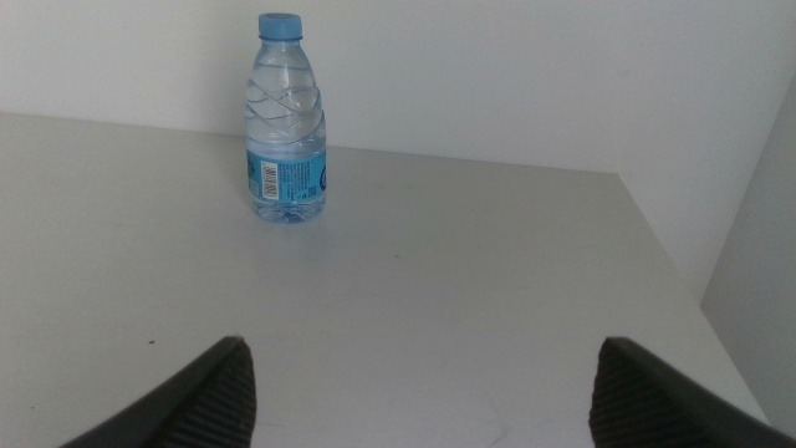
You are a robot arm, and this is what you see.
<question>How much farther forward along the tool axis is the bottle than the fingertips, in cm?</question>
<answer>About 35.2 centimeters</answer>
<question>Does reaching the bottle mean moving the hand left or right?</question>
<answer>Left</answer>
